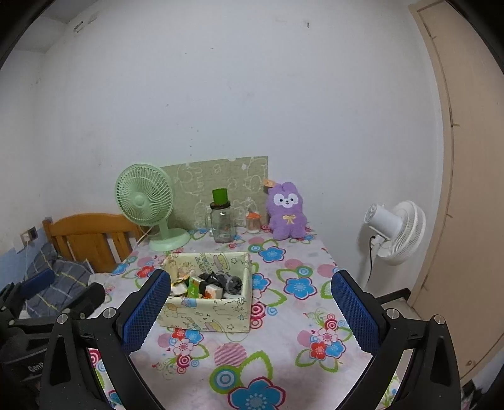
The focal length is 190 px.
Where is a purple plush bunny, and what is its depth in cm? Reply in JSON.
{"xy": [284, 204], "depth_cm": 68.9}
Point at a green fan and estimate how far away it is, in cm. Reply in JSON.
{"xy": [144, 188], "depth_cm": 53.5}
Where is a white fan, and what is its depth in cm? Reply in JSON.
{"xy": [399, 229], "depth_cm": 61.9}
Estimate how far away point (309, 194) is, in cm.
78.7
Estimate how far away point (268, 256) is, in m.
0.585
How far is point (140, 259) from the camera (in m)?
0.602
